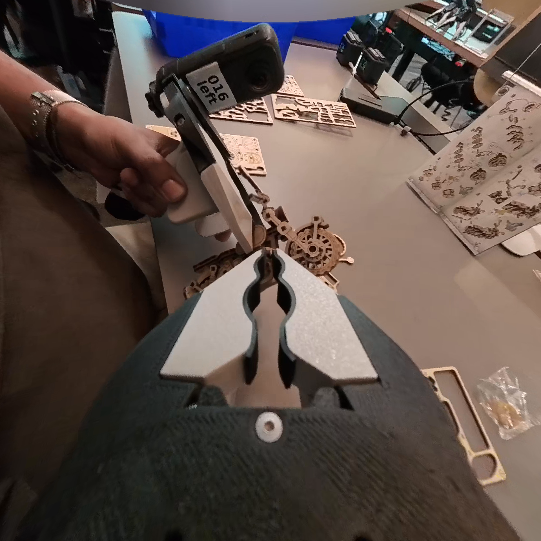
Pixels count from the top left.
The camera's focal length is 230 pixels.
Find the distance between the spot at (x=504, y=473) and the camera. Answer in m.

0.198 m.

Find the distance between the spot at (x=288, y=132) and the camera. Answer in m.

0.414 m.

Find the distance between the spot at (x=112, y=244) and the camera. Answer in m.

0.236 m.

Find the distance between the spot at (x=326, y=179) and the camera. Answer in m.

0.366 m.

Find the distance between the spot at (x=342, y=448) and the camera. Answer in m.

0.047 m.

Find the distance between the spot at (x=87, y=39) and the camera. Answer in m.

0.787 m.

